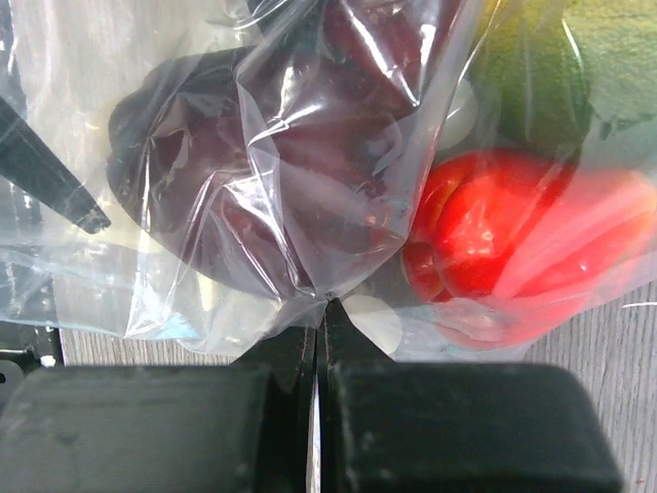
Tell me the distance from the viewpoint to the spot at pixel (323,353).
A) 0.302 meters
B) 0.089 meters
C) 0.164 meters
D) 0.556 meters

B) 0.089 meters

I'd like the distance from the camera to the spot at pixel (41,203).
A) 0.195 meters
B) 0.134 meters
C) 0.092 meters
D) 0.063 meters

A) 0.195 meters

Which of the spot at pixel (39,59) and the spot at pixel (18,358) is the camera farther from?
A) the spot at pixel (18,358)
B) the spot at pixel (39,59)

A) the spot at pixel (18,358)

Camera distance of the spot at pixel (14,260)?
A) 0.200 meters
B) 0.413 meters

A) 0.200 meters

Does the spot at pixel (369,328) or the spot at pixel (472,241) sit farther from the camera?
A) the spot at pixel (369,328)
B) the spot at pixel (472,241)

A) the spot at pixel (369,328)

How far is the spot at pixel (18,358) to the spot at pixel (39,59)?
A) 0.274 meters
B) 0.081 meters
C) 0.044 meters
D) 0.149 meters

D) 0.149 meters

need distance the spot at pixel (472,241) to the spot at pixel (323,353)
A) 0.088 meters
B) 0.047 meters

B) 0.047 meters

